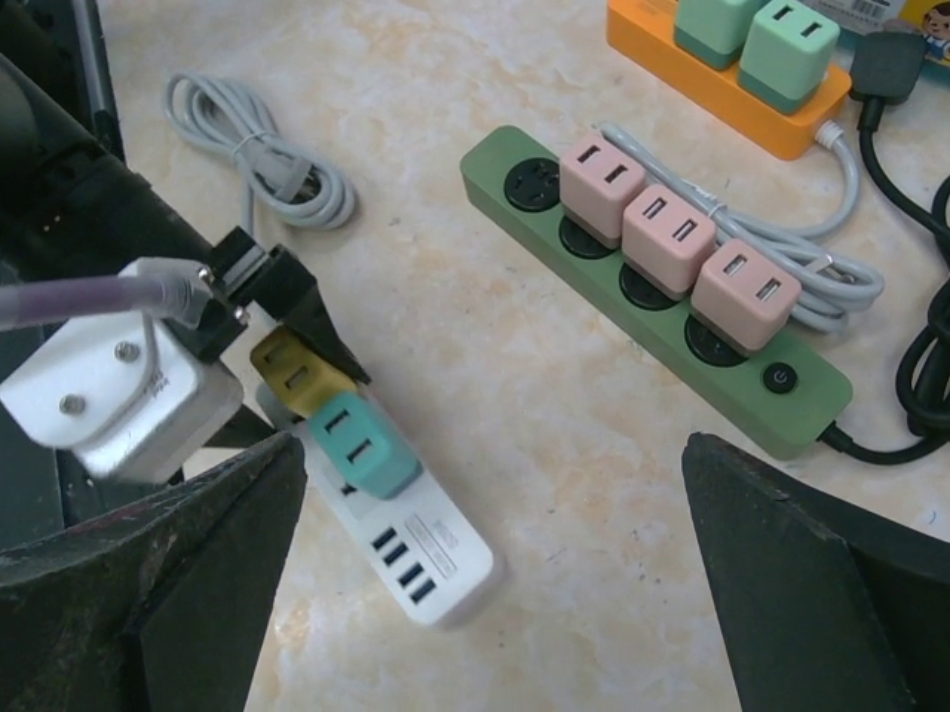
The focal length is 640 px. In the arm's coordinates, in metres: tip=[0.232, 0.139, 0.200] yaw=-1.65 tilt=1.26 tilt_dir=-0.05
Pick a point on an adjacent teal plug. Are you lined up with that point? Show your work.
Adjacent teal plug: at (787, 55)
Going straight down, the gripper lands at: (544, 544)
Offset right in the image ≈ 0.135 m
Offset up in the image ≈ 0.232 m
Image right, in the arm's axes = (cos(yaw), sin(yaw)) = (cos(-1.65), sin(-1.65)) = (-0.079, -0.997)
Image up, in the arm's axes = (-sin(yaw), cos(yaw)) = (0.997, -0.079)
Move = offset right · image right + offset up · image up = 0.135 · (-0.079, -0.997) + 0.232 · (0.997, -0.079) = (0.221, -0.153) m
New position = tip + move = (0.232, 0.139) + (0.221, -0.153) = (0.453, -0.014) m
Length of the move = √(0.221² + (-0.153)²) = 0.269 m
Lined up (within 0.02 m)? 0.269 ≥ 0.02, so no
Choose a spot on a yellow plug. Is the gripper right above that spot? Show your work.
Yellow plug: at (306, 381)
Going straight down, the gripper lands at: (544, 544)
Offset right in the image ≈ -0.102 m
Offset up in the image ≈ 0.065 m
Image right, in the arm's axes = (cos(yaw), sin(yaw)) = (cos(-1.65), sin(-1.65)) = (-0.079, -0.997)
Image up, in the arm's axes = (-sin(yaw), cos(yaw)) = (0.997, -0.079)
Move = offset right · image right + offset up · image up = -0.102 · (-0.079, -0.997) + 0.065 · (0.997, -0.079) = (0.073, 0.097) m
New position = tip + move = (0.232, 0.139) + (0.073, 0.097) = (0.305, 0.236) m
Length of the move = √(0.073² + 0.097²) = 0.121 m
Lined up (within 0.02 m)? 0.121 ≥ 0.02, so no
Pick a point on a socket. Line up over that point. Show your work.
Socket: at (783, 416)
Going straight down, the gripper lands at: (544, 544)
Offset right in the image ≈ 0.116 m
Offset up in the image ≈ 0.053 m
Image right, in the arm's axes = (cos(yaw), sin(yaw)) = (cos(-1.65), sin(-1.65)) = (-0.079, -0.997)
Image up, in the arm's axes = (-sin(yaw), cos(yaw)) = (0.997, -0.079)
Move = offset right · image right + offset up · image up = 0.116 · (-0.079, -0.997) + 0.053 · (0.997, -0.079) = (0.044, -0.120) m
New position = tip + move = (0.232, 0.139) + (0.044, -0.120) = (0.276, 0.019) m
Length of the move = √(0.044² + (-0.120)²) = 0.128 m
Lined up before moving (within 0.02 m)? 0.128 ≥ 0.02, so no
